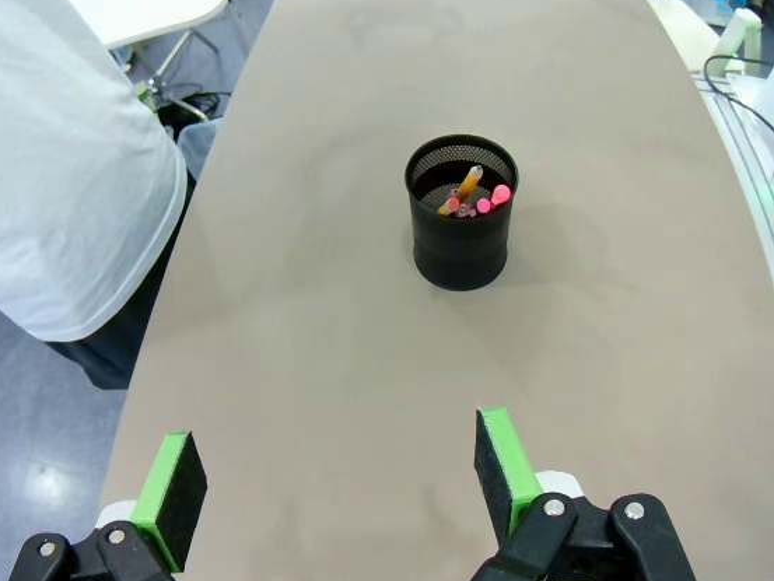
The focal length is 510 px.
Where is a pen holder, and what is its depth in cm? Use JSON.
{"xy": [459, 252], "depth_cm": 37.0}
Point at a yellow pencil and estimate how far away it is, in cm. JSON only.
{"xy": [475, 175], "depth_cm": 35.8}
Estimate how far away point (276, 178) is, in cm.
52.5
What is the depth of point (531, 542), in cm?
8.3
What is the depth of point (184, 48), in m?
2.48
